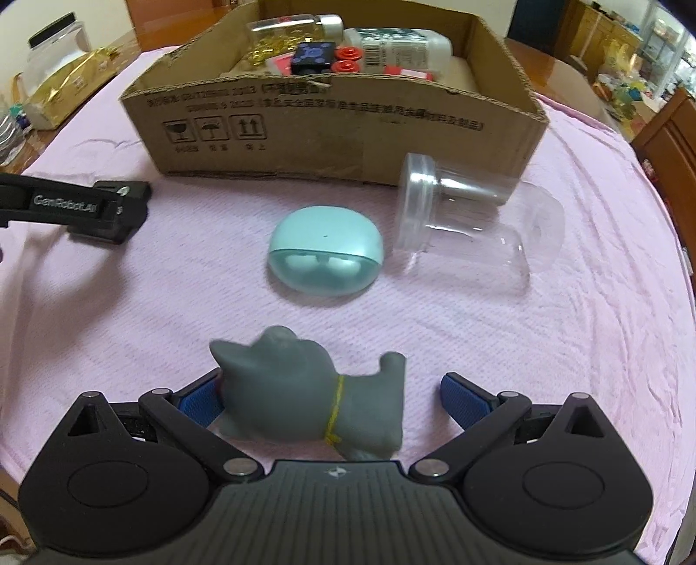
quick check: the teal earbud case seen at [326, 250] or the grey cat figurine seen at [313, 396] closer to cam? That's the grey cat figurine.
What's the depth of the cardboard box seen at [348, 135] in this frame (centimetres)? Roughly 16.2 cm from the viewpoint.
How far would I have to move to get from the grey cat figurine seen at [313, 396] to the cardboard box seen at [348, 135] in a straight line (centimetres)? About 13.5 cm, straight-line.
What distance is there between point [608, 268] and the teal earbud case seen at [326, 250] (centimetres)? Roughly 20.8 cm in a straight line.
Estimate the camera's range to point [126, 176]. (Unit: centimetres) 21.0 cm.
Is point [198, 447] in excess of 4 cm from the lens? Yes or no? Yes
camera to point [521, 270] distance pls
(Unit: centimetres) The depth is 17.7 cm.
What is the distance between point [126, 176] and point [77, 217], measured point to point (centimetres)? approx 12.0 cm
